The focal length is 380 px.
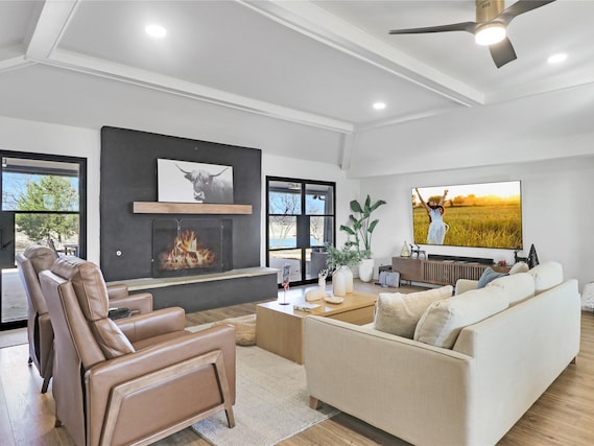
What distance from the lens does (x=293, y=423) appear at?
8.47ft

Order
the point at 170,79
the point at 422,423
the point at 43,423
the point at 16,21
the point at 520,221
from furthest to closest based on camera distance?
the point at 520,221 > the point at 170,79 > the point at 16,21 > the point at 43,423 > the point at 422,423

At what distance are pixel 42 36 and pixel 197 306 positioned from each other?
3.75 metres

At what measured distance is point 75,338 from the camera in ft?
6.74

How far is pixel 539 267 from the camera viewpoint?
330cm

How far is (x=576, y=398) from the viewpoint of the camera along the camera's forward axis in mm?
2863

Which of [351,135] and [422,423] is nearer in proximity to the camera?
[422,423]

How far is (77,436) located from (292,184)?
596cm

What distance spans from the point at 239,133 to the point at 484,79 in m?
3.68

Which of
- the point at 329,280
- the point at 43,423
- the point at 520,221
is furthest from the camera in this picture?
the point at 329,280

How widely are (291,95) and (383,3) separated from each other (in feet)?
7.72

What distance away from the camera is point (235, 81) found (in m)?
4.65

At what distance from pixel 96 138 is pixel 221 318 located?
301 cm

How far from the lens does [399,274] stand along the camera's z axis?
7575 mm

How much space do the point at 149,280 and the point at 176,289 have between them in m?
0.41

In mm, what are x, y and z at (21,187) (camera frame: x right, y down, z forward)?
(-3451, -445, 4902)

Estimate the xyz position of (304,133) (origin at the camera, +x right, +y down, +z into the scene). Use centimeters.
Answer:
(13, -160, 680)

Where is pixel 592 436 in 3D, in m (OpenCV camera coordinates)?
(1.89, 1.36, 2.38)

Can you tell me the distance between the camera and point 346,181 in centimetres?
861

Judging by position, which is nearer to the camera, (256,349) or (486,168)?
(256,349)

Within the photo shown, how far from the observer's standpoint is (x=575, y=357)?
3579 millimetres

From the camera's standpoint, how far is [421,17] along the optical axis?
316 cm

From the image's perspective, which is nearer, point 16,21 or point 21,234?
point 16,21
